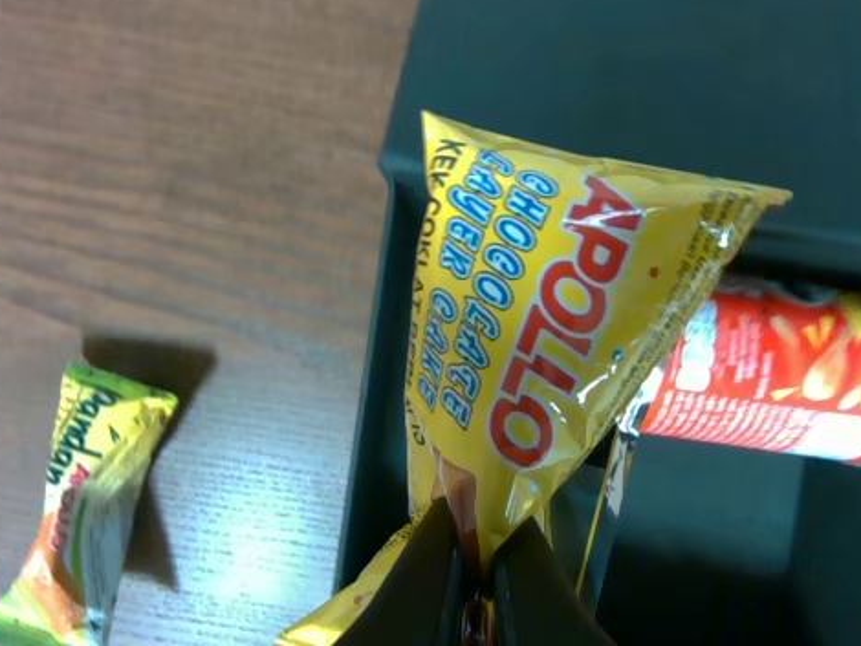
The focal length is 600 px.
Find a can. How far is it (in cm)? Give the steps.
Position in the image: (797, 374)
Edge pixels: (782, 450), (806, 285)
Span in the image = √((806 - 782)² + (450 - 285)²) = 167 px
Physical span ≈ 6.0 cm
Distance = focal length × physical span / span in the image = 600 × 6.0 / 167 = 21.6 cm
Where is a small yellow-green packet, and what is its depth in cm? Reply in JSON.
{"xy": [54, 610], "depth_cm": 22.5}
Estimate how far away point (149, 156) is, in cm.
26.3
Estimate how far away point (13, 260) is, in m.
0.26
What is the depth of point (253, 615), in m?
0.27
